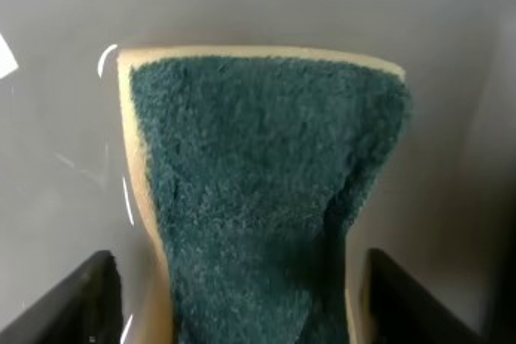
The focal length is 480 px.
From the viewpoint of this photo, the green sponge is 82 millimeters away.
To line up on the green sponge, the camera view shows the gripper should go up.
